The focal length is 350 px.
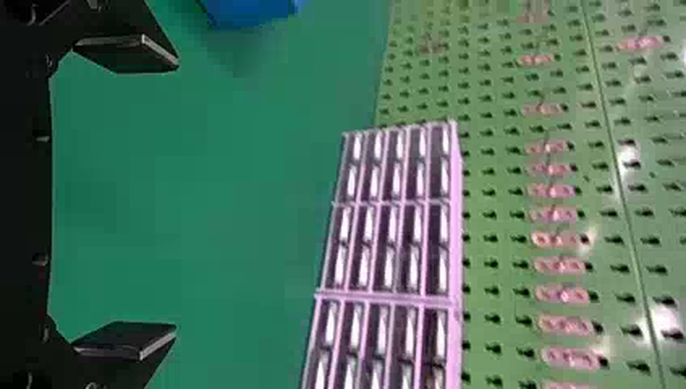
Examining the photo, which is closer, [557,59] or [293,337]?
[293,337]

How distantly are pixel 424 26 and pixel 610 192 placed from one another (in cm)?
65.9

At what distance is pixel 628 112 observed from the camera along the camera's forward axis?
68.5 cm

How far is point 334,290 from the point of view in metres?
0.58

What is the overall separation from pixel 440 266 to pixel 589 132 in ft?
1.49

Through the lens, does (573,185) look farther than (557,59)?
No

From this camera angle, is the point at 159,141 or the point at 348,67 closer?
the point at 159,141

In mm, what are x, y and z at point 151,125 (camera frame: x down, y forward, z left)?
(-64, 310, 173)

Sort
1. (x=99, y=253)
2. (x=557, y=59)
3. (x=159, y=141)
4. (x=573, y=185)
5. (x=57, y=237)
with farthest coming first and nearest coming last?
(x=557, y=59) > (x=573, y=185) > (x=159, y=141) > (x=99, y=253) > (x=57, y=237)

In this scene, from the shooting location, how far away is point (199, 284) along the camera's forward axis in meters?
0.36

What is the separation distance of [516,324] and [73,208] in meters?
0.63

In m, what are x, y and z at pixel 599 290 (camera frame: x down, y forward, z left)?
(0.154, 0.572, -0.422)

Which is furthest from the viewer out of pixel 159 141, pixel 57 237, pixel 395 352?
pixel 395 352

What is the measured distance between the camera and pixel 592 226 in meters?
0.62

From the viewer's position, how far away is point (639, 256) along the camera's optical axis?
57.3 centimetres

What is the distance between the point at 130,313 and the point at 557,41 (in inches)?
38.70

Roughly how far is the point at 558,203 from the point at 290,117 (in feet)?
1.71

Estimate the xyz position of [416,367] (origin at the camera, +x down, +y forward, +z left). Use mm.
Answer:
(232, 476, -98)

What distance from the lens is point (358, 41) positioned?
2.700ft

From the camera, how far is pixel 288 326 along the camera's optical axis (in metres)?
0.51

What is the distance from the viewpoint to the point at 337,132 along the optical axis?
693mm

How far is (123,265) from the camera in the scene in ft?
0.93

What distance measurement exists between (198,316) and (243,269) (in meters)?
0.08
